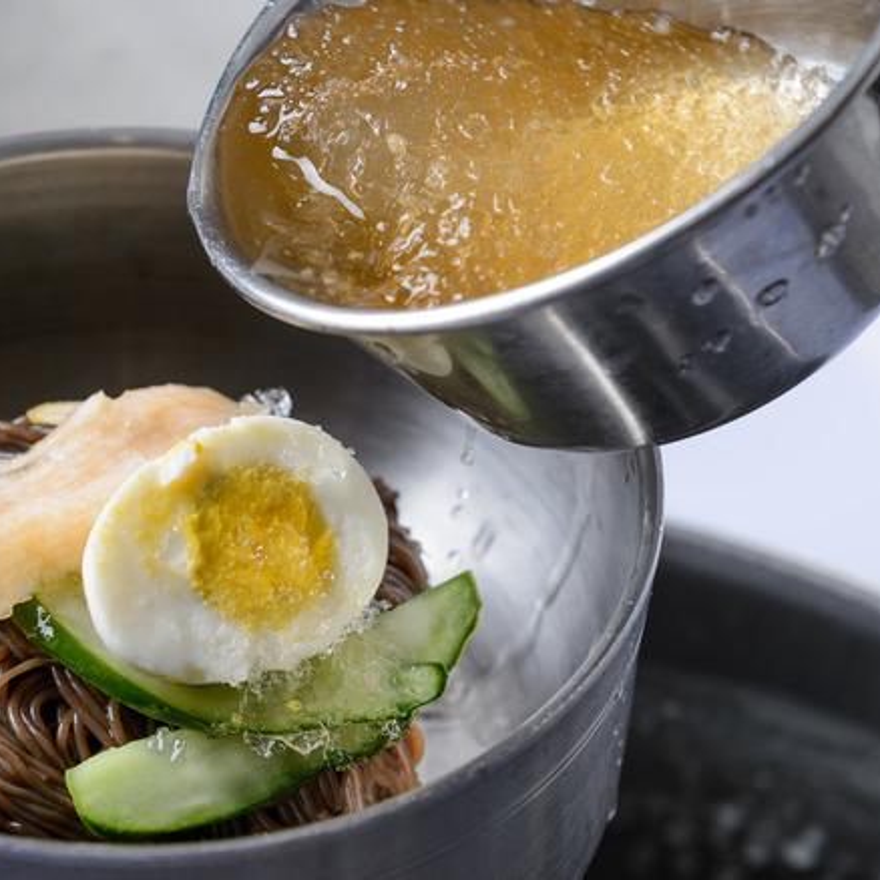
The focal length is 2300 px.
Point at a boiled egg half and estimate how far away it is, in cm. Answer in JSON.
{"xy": [238, 553], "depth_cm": 36.7}
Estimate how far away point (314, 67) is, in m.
0.374
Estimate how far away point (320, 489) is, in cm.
37.3
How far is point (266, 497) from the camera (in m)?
0.370
